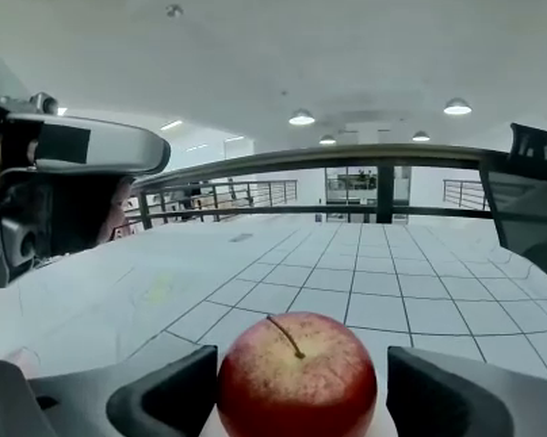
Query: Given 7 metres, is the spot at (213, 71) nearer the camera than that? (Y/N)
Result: Y
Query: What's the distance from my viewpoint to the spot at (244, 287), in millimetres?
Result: Close to 284 millimetres.
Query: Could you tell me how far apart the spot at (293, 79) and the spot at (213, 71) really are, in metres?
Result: Roughly 1.599 metres.
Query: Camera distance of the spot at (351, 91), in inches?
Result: Estimated at 162.1 inches.
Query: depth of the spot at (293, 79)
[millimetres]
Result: Close to 3868 millimetres.
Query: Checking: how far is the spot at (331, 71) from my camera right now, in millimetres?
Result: About 3534 millimetres from the camera.
